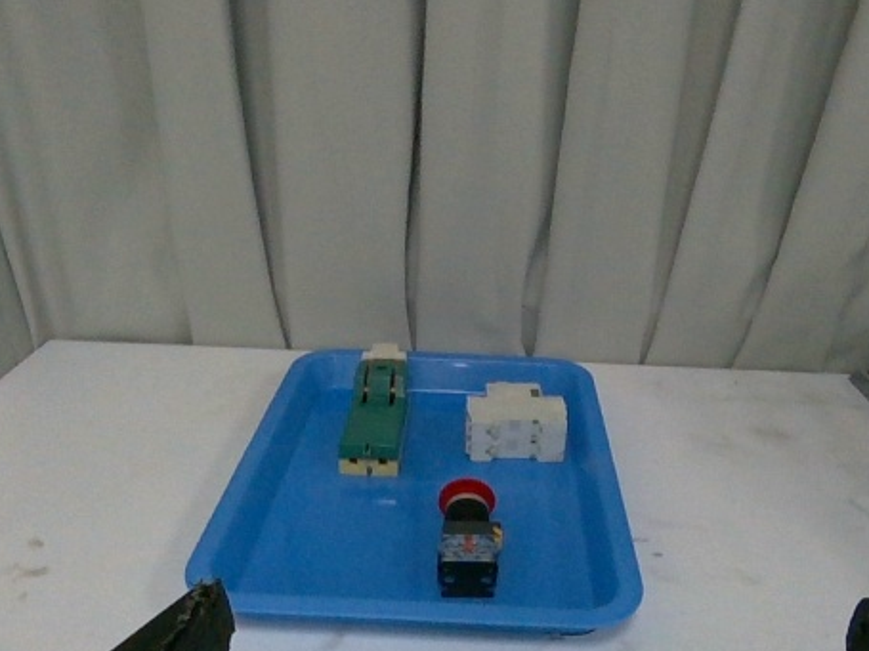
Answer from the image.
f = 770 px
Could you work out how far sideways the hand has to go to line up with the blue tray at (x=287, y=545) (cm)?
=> 12.0 centimetres left to line up with the blue tray at (x=287, y=545).
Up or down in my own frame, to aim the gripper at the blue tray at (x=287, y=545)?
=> In the tool frame, the vertical direction toward the blue tray at (x=287, y=545) is down.
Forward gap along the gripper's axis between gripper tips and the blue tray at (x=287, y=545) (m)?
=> That'd be 0.320 metres.
